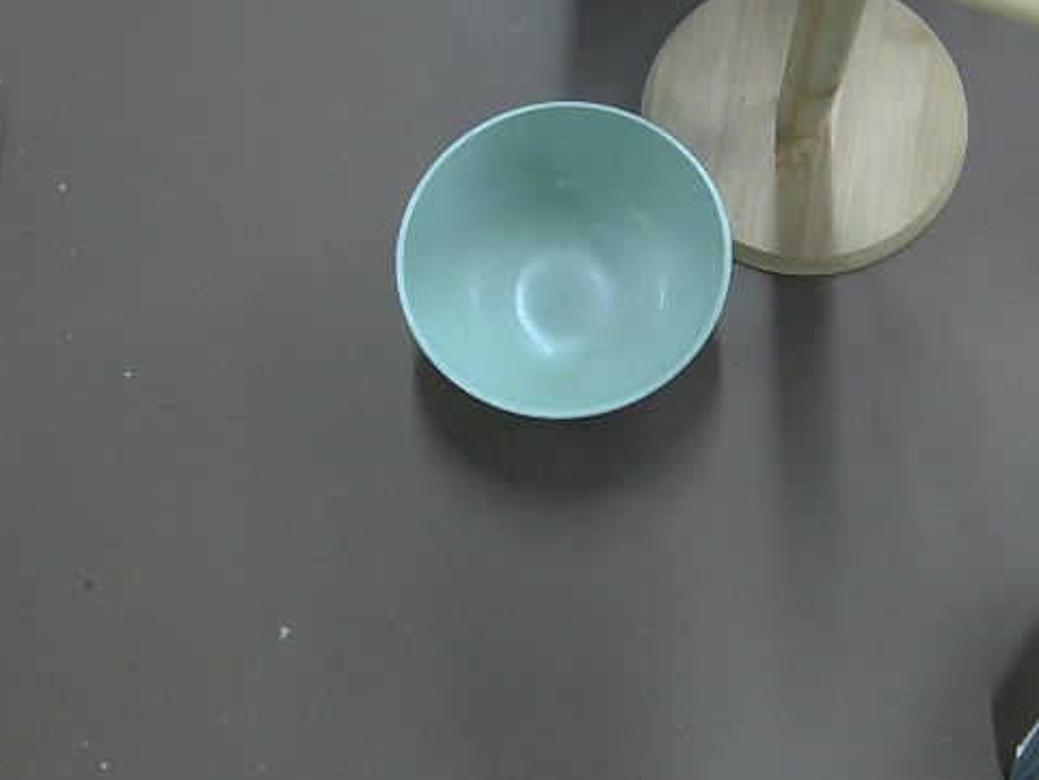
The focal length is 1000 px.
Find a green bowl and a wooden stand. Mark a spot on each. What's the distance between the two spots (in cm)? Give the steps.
Green bowl: at (564, 236), depth ≈ 44.8 cm
Wooden stand: at (804, 85), depth ≈ 41.2 cm
Difference across the image ≈ 11.7 cm
Depth difference = 44.8 - 41.2 = 3.6 cm
Total distance = sqrt(difference across the image^2 + depth difference^2) = sqrt(11.7^2 + 3.6^2) = 12.2 cm
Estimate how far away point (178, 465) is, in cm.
44.1
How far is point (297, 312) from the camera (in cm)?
45.8
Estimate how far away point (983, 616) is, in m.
0.411
